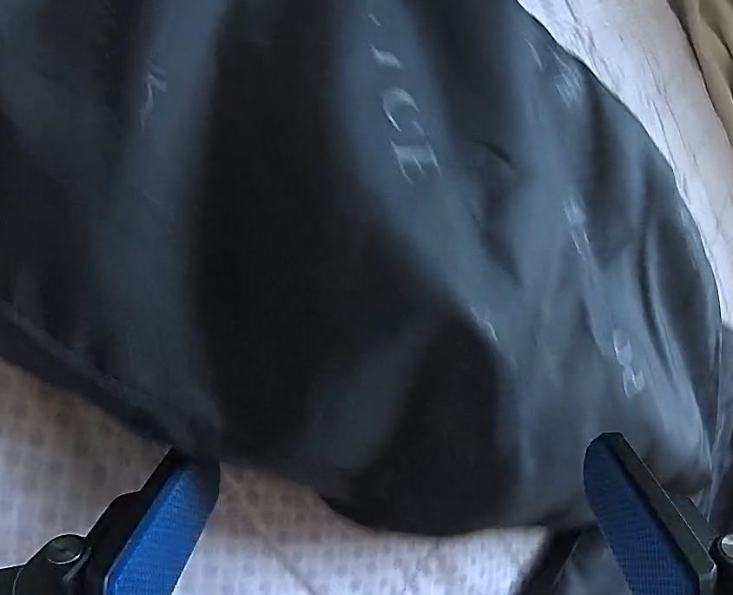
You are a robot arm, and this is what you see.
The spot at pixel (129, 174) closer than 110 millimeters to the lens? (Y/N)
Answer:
Y
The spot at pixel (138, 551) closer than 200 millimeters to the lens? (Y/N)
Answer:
Y
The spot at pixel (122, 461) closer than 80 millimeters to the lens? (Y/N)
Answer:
N
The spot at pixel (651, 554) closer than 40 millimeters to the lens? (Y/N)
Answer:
N
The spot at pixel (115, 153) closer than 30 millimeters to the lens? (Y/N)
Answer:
N
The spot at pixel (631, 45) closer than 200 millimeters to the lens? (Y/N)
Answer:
N
